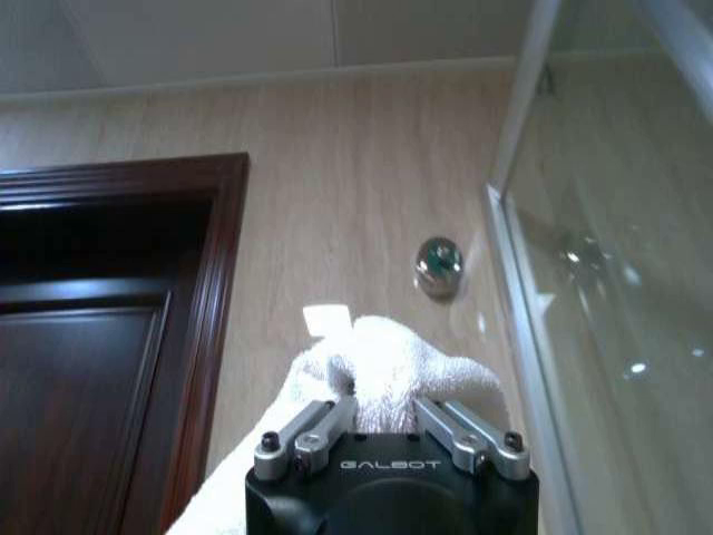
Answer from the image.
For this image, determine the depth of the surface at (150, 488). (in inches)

Approximately 21.1 in

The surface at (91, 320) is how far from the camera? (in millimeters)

Approximately 631 mm

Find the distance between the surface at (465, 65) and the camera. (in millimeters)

Approximately 700 mm

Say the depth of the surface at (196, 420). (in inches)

Approximately 18.9 in

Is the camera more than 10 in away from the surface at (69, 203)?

Yep

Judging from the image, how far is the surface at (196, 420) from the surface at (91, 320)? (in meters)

Approximately 0.307 m

